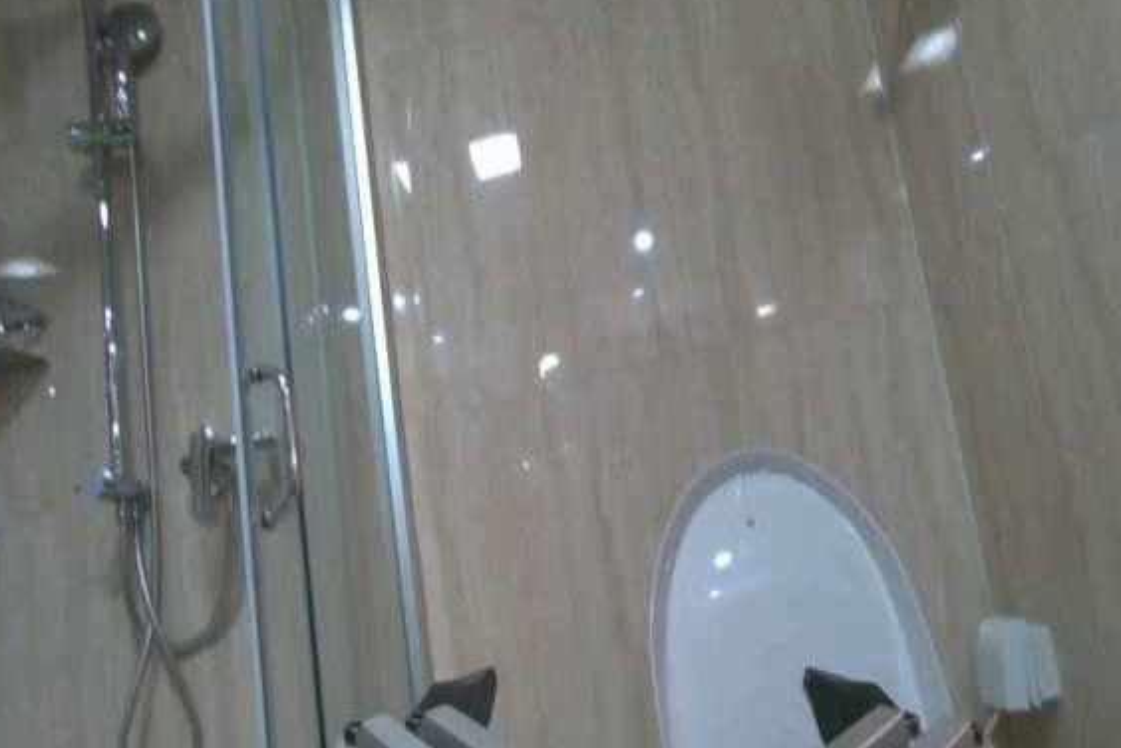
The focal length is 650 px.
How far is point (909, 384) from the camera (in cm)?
127.9
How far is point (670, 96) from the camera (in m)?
1.349
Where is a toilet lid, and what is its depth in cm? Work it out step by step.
Position in the image: (778, 581)
Edges: (652, 634), (902, 571)
Span in pixels = sqrt((902 - 652)^2 + (634 - 571)^2) = 258 px
Real span: about 37.0 cm
Distance = focal length * real span / span in pixels = 650 * 37.0 / 258 = 93.2 cm
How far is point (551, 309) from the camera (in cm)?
129.3
